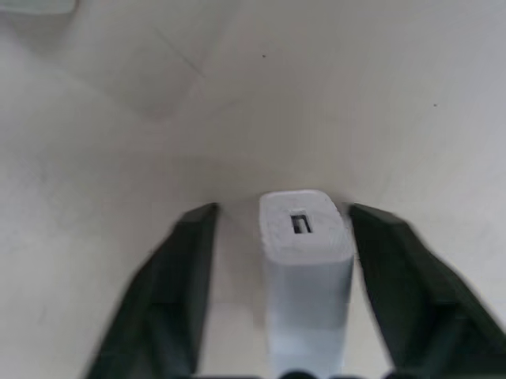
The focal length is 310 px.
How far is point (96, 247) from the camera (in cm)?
11.1
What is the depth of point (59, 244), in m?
0.11
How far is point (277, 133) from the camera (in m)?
0.09
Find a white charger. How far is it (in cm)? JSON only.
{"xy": [306, 268], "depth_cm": 7.6}
